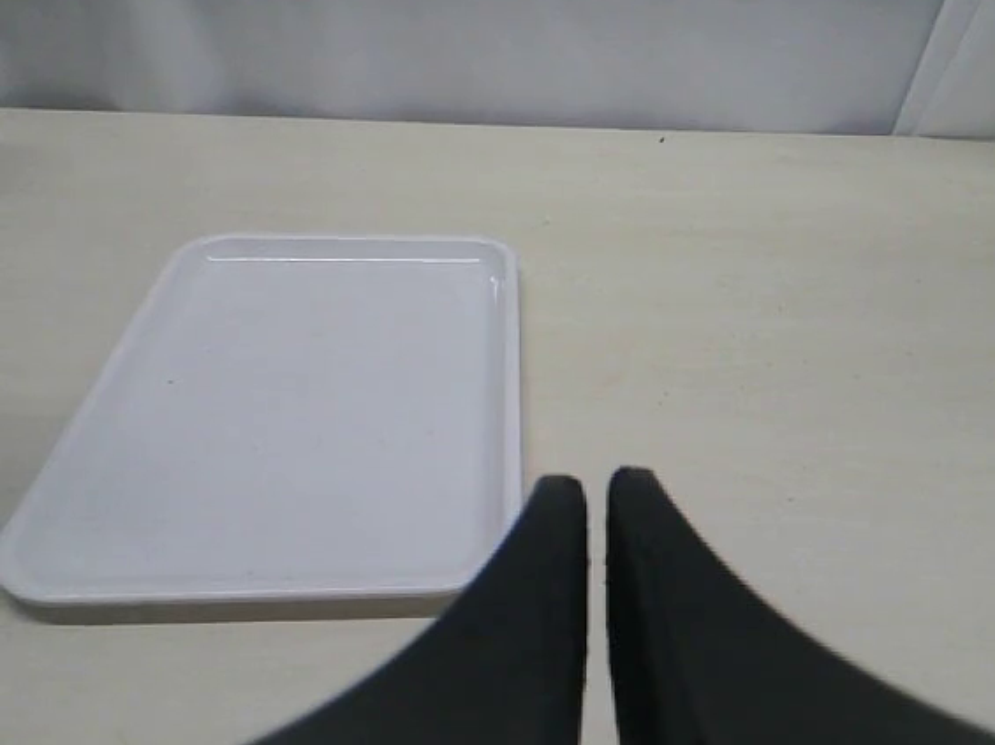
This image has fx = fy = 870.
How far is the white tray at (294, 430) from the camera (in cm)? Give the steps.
Real size ~ 19.8 cm
Edges: (72, 421), (518, 416)
Size in pixels = sqrt((518 - 72)**2 + (421 - 416)**2) = 446 px
Depth = focal length * real size / size in pixels = 870 * 19.8 / 446 = 38.6 cm
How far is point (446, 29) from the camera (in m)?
0.680
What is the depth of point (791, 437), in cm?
41.7
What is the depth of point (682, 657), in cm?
7.0
